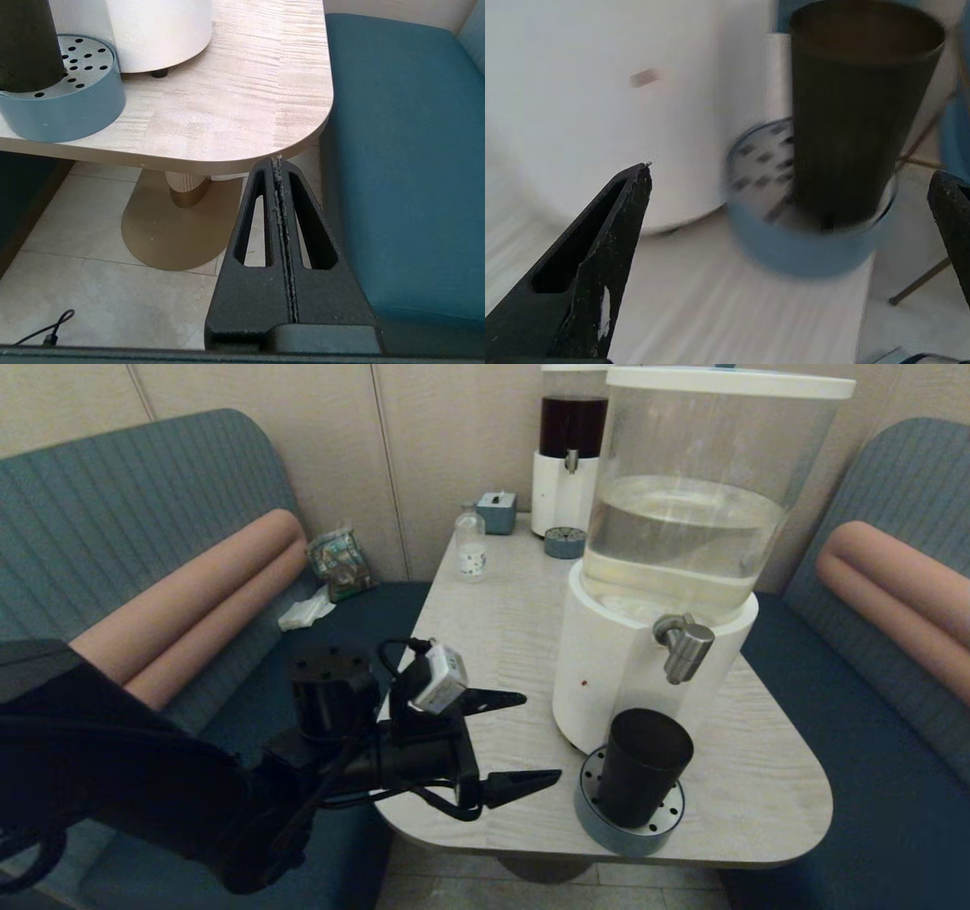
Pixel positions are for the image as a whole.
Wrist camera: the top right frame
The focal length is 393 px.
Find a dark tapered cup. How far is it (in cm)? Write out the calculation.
Position in the image: (858, 110)
Endpoints: (791, 114), (918, 112)
Size in the image = sqrt((918 - 791)^2 + (114 - 112)^2) = 127 px
True size: about 6.6 cm
Distance from the camera = focal length * true size / size in the image = 393 * 6.6 / 127 = 20.4 cm
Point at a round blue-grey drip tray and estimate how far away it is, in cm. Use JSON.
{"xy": [784, 253], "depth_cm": 27.3}
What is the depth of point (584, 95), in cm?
21.4
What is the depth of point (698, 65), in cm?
22.3
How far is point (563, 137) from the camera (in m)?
0.239
